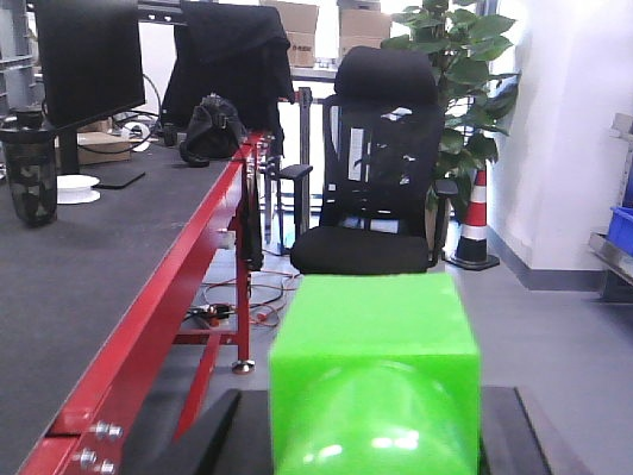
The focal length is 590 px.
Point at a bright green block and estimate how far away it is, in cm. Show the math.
Location: (371, 345)
Opposite edges: (270, 422), (480, 422)
Span in the image = 480 − 270 = 210 px
Physical span ≈ 3.2 cm
Depth = focal length × physical span ÷ span in the image = 590 × 3.2 ÷ 210 = 9.0 cm
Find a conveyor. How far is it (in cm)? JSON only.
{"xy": [108, 263], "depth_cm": 94.6}
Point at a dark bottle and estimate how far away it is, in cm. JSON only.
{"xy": [30, 167], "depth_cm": 104.4}
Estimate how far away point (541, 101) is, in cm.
265.7
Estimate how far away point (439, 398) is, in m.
0.087
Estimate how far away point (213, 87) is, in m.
2.019
